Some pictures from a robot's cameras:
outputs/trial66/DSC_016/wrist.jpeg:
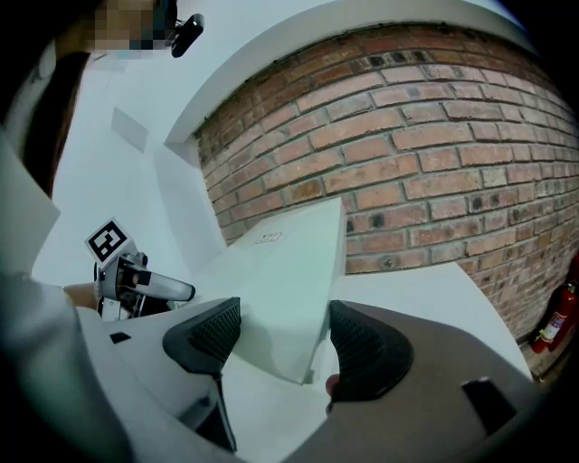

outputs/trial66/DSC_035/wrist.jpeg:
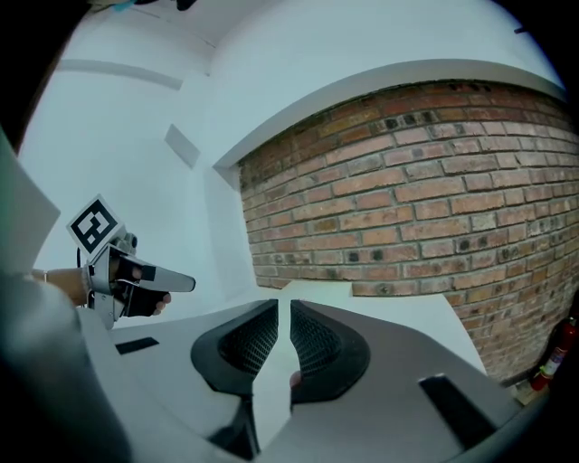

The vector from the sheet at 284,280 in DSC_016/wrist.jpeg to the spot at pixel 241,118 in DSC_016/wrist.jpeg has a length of 52.1 cm.
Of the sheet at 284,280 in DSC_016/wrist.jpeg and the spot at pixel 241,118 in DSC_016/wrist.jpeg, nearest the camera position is the sheet at 284,280 in DSC_016/wrist.jpeg.
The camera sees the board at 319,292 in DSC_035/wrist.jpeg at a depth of 40.1 cm.
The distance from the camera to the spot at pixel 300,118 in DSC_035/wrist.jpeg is 40.8 cm.
